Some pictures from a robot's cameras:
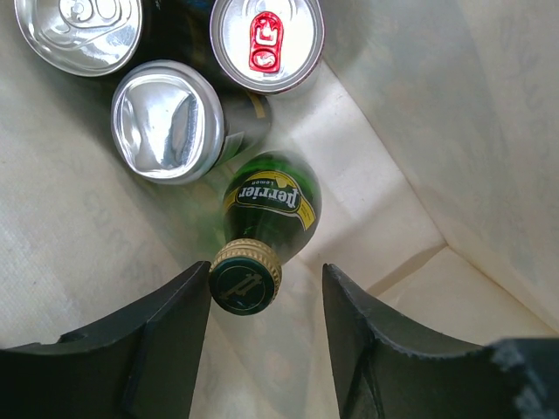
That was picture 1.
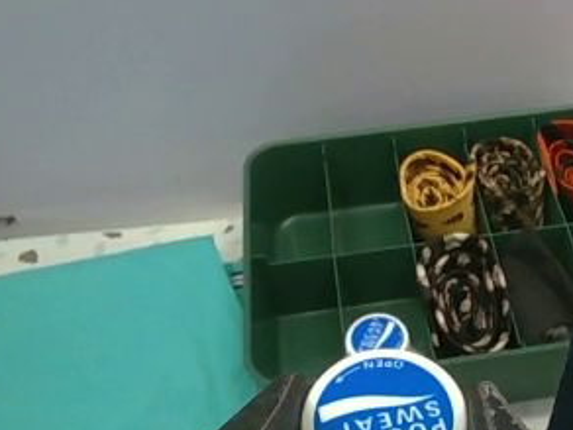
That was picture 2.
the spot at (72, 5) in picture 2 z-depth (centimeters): 60
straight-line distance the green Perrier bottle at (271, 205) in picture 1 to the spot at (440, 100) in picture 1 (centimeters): 10
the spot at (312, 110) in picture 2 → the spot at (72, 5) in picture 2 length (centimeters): 20
